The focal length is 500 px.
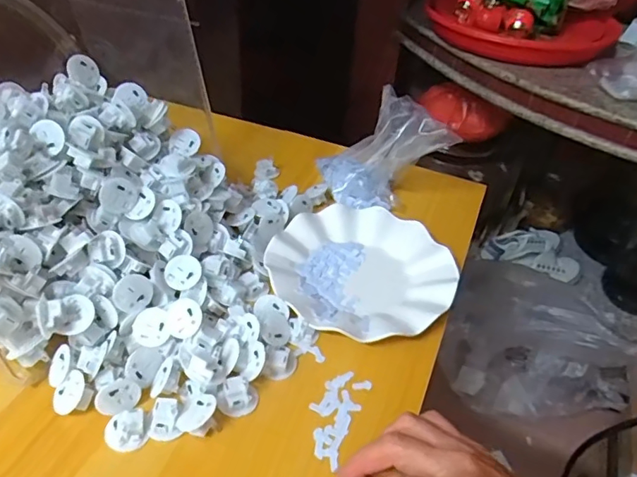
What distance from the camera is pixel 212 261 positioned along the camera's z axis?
46.3cm

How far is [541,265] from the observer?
1181 millimetres

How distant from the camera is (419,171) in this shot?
0.67 m

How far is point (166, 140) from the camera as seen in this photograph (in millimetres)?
545

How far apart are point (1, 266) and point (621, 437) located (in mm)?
836

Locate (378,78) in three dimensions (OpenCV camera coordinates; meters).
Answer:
(0.152, -0.409, 1.281)

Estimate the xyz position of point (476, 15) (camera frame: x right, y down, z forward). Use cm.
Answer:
(29.2, -41.3, 93.2)

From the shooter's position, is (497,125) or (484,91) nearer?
(484,91)

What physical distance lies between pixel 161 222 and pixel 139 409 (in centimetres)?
17.3

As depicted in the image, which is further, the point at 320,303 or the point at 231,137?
the point at 231,137

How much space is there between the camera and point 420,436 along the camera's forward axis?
34.5 cm

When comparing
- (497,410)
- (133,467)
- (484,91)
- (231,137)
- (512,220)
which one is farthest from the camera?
(512,220)

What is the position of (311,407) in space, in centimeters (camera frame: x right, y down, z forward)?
(-0.6, 13.7, 40.6)

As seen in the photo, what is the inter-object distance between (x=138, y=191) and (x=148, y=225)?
0.04 m

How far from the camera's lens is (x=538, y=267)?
117.9 cm

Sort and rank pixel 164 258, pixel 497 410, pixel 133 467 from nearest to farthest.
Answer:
pixel 133 467
pixel 164 258
pixel 497 410

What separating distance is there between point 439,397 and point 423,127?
67.5 cm

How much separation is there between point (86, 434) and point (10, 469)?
0.05 meters

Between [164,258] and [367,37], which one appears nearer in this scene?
[164,258]

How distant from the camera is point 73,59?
522 millimetres

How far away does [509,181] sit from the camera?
48.87 inches

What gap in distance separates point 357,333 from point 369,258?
0.11 metres

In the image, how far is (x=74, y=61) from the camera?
52.3cm
